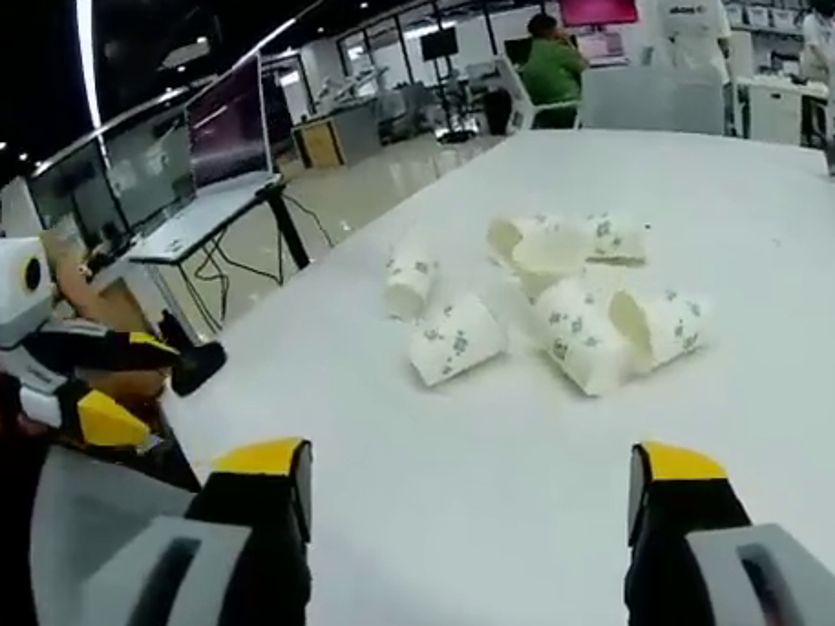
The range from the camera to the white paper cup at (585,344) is 28.8cm.
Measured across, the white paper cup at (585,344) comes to 6.0cm.
